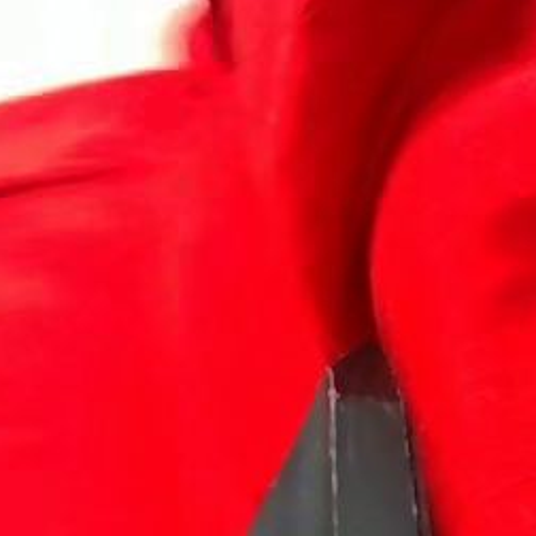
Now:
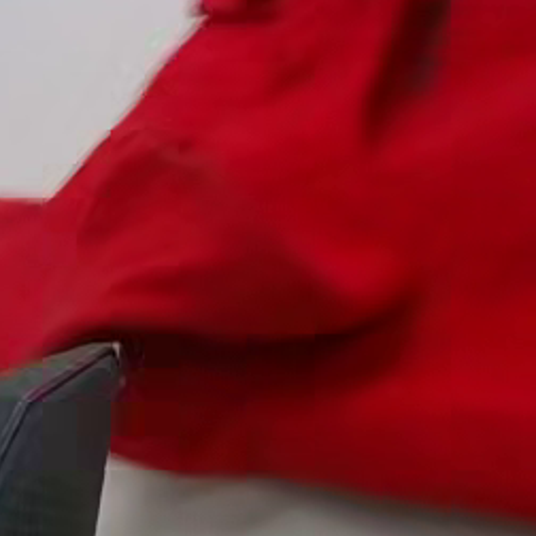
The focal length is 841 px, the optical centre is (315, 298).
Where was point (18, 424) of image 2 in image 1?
on the gripper
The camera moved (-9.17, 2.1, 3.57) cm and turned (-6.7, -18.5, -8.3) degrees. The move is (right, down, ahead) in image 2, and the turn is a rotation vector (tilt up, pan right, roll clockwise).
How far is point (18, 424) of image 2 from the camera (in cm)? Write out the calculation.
Same point in image 1: it moves with the camera, so can't triangulate
Depth by eye ~ 7.2 cm
